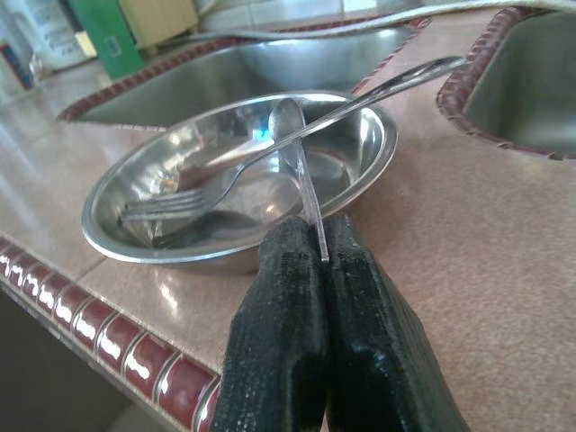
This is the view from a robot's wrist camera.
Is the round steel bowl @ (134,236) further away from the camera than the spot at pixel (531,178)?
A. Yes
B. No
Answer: A.
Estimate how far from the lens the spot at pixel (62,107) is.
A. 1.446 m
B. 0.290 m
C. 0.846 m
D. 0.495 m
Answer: D.
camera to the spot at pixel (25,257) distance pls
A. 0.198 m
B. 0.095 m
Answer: A.
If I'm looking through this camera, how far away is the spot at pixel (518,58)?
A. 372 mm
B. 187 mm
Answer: A.
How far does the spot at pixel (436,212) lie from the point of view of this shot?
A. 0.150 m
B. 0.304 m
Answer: A.
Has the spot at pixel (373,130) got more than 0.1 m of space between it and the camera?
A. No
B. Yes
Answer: B.
